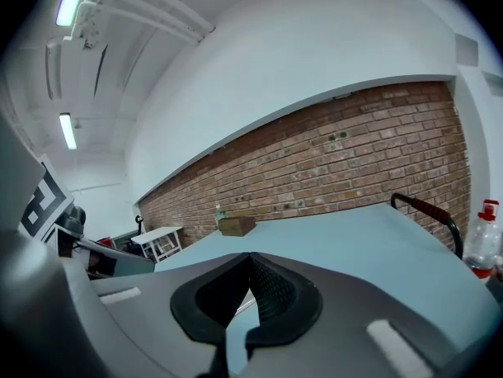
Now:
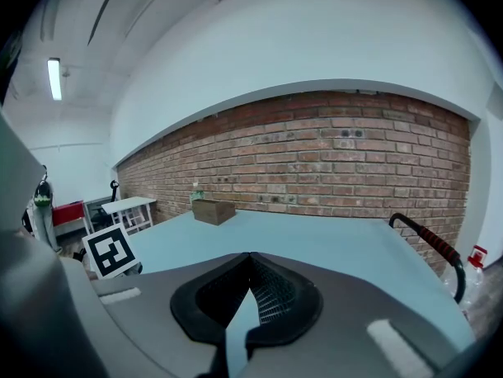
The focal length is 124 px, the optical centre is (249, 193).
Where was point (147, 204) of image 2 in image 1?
[174, 232]
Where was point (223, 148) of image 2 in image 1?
[235, 173]
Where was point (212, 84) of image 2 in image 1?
[215, 123]
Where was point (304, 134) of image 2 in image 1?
[298, 148]
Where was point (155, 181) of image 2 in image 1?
[179, 210]
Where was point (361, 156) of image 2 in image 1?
[350, 153]
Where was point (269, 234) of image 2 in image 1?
[285, 235]
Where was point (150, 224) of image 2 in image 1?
[179, 249]
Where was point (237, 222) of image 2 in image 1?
[257, 232]
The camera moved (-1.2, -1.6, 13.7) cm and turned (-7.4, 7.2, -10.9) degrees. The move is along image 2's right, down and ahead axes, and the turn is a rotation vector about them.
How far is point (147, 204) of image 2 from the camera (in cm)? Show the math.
Match in image 1: (174, 232)
Lens distortion: too large to triangulate
Estimated depth ~ 124.3 cm
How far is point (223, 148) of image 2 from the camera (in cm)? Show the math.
Match in image 1: (235, 173)
Lens distortion: small
Corrected for the turn = (235, 173) rotated by (7.4, -7.2, 10.9) degrees = (224, 152)
Parallax in y = 152 - 148 = 4 px, too small to triangulate
Estimated depth ~ 80.2 cm
